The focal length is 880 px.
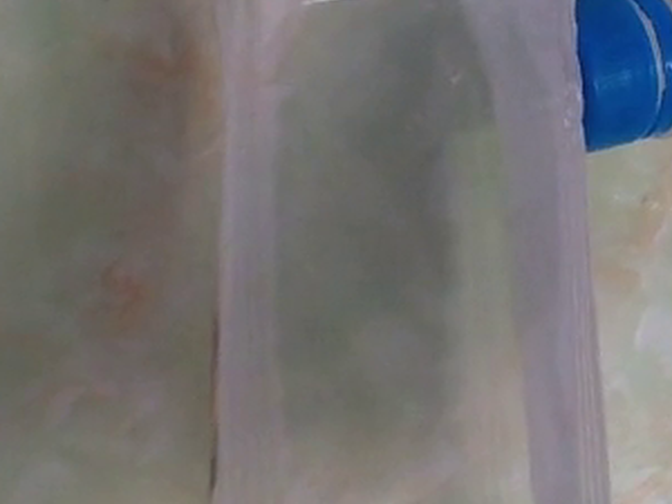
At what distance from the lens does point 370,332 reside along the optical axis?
12.6 centimetres

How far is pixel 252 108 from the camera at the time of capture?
0.135 metres

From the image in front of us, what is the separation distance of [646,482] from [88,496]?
117mm

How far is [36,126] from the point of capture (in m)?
0.187

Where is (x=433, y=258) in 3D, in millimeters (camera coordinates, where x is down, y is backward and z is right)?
(1, -128, 14)

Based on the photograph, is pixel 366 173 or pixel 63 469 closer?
pixel 366 173

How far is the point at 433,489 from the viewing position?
0.122 meters

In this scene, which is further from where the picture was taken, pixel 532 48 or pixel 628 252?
pixel 628 252

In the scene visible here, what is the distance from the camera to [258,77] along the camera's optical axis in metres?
0.135

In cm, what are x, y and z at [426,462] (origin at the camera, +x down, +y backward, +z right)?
(2.9, -12.3, 1.3)

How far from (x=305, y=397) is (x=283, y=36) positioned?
5.5 centimetres

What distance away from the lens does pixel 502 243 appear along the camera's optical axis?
0.425 ft

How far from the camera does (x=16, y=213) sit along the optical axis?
0.184 m

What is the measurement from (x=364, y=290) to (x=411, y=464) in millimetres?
25

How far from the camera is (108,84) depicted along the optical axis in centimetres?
19.0

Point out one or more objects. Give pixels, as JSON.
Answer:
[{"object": "clear bottle", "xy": [397, 312]}]

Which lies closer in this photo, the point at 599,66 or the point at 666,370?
the point at 599,66

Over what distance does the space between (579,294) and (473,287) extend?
1.7 centimetres
